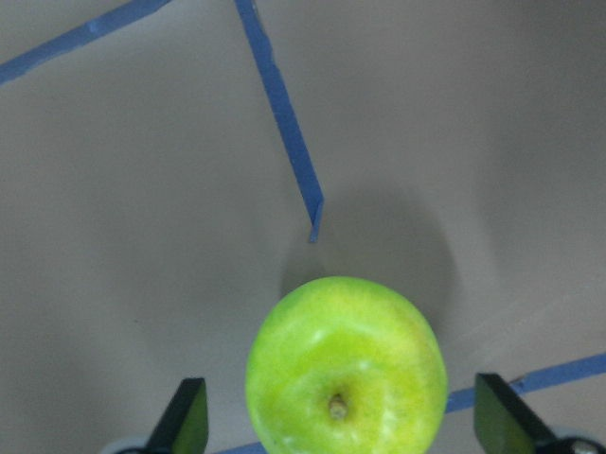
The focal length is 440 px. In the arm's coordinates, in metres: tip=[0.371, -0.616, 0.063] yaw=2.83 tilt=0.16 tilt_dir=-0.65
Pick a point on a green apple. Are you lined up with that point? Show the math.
Green apple: pixel (346, 371)
Where the gripper would land: (337, 382)
Gap right in the picture ≈ 0.003 m
Gap up in the picture ≈ 0.004 m
Picture right, in the arm's axes = (cos(yaw), sin(yaw)) = (cos(2.83), sin(2.83)) = (-0.952, 0.307)
Picture up, in the arm's axes = (-sin(yaw), cos(yaw)) = (-0.307, -0.952)
Move = gap right × picture right + gap up × picture up = 0.003 × (-0.952, 0.307) + 0.004 × (-0.307, -0.952) = (-0.004, -0.003) m
Target = tip + move = (0.371, -0.616) + (-0.004, -0.003) = (0.367, -0.619) m
Distance to move = √((-0.004)² + (-0.003)²) = 0.005 m
Lined up (within 0.02 m)? 0.005 < 0.02, so yes
